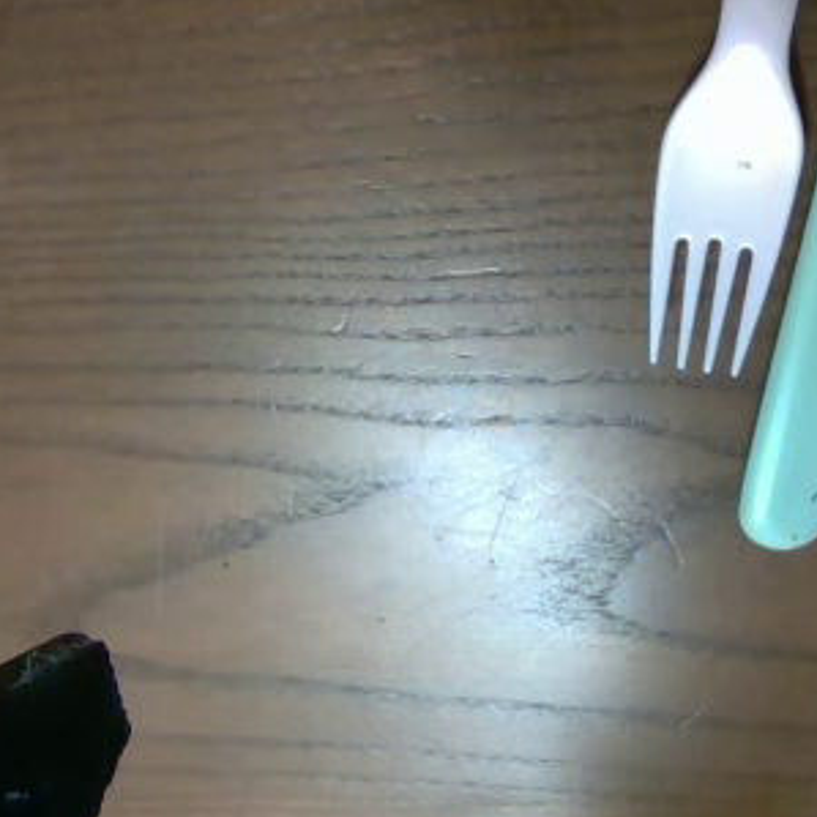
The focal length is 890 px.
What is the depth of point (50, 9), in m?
0.167
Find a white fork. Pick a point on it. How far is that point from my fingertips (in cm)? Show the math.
Where the fingertips would meet: pixel (528, 720), depth ~ 9.5 cm
White fork: pixel (736, 129), depth ~ 15.7 cm
Forward = object depth - fingertip depth = 15.7 - 9.5 = 6.2 cm
Right of the fingertips ~ 3.7 cm
Down from the fingertips ~ -8.2 cm
Straight-line distance = sqrt(forward**2 + right**2 + down**2) = sqrt(6.2**2 + 3.7**2 + (-8.2)**2) = 10.9 cm
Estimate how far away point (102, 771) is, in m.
0.096
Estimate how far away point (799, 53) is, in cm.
15.6
